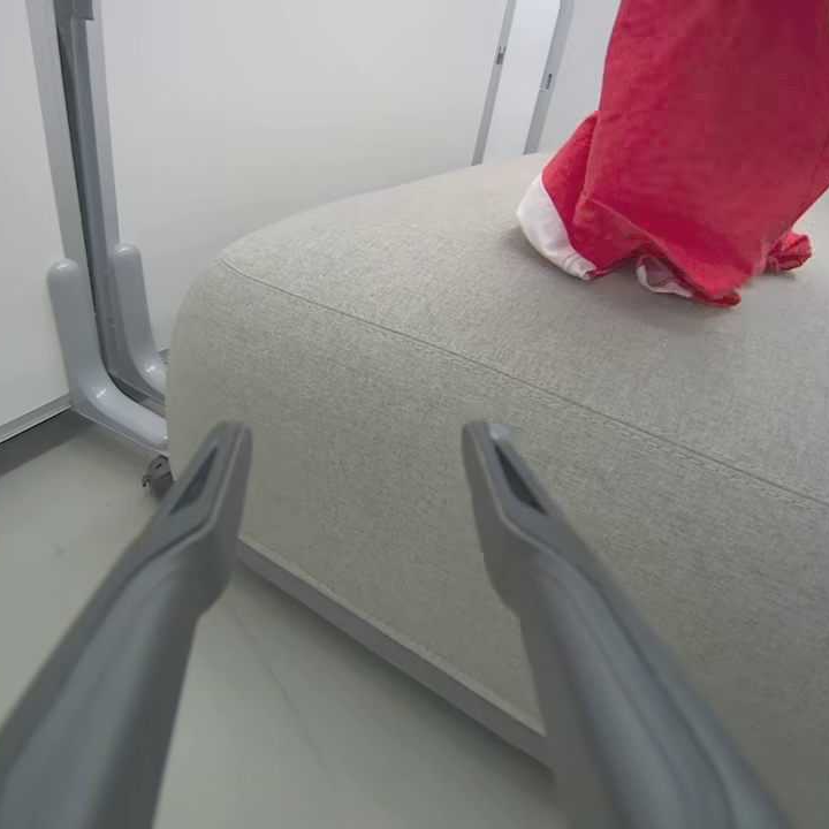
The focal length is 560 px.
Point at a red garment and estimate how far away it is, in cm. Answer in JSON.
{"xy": [723, 134], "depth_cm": 29.4}
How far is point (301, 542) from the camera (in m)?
0.426
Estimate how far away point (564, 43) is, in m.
1.242
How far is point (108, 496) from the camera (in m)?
0.658
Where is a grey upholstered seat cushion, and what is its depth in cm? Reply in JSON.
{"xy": [754, 441], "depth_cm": 27.2}
